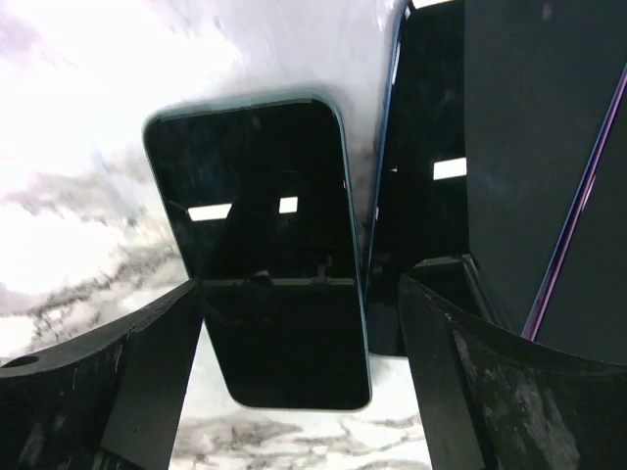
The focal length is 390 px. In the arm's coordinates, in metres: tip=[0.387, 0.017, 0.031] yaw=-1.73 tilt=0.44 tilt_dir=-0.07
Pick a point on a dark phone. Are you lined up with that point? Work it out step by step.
Dark phone: at (578, 310)
Going straight down, the gripper lands at: (301, 280)
Error right in the picture ~ 0.117 m
Error up in the picture ~ -0.017 m
Picture right, in the arm's axes = (cos(yaw), sin(yaw)) = (cos(-1.73), sin(-1.73)) = (-0.159, -0.987)
Picture up, in the arm's axes = (-sin(yaw), cos(yaw)) = (0.987, -0.159)
Move = error right * picture right + error up * picture up = 0.117 * (-0.159, -0.987) + (-0.017) * (0.987, -0.159) = (-0.035, -0.113) m
New position = tip + move = (0.387, 0.017) + (-0.035, -0.113) = (0.352, -0.096) m
Distance to move = sqrt((-0.035)**2 + (-0.113)**2) = 0.118 m
Lined up (within 0.02 m)? 0.118 >= 0.02, so no
